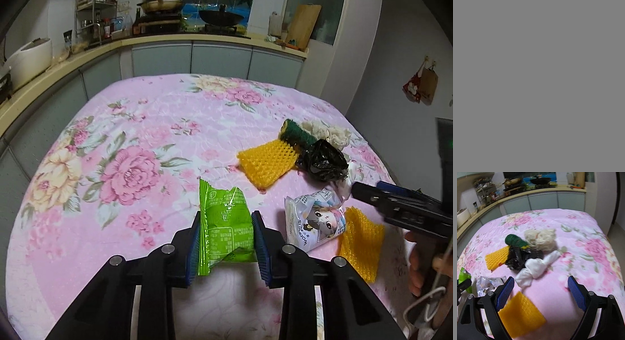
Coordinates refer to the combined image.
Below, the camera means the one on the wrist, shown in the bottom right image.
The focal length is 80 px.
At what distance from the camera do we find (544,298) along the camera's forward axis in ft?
0.399

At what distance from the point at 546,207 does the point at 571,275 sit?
39.70 inches

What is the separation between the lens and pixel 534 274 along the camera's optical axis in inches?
5.12

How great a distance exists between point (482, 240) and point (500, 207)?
0.911 metres

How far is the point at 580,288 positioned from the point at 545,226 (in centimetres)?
21.5

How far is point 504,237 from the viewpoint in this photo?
0.254 meters

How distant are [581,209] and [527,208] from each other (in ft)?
2.429

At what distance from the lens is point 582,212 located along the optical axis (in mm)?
315

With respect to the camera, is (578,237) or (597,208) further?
(597,208)

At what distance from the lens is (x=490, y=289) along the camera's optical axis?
0.122 m

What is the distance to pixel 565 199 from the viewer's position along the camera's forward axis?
78.4 cm

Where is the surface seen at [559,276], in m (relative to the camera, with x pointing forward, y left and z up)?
(0.142, -0.035, -0.039)

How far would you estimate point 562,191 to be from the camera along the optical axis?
27.45 inches

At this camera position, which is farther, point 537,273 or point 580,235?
point 580,235

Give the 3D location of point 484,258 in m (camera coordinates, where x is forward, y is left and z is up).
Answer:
(0.210, 0.182, -0.007)

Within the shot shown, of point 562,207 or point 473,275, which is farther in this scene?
point 562,207

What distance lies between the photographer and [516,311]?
3.88 inches
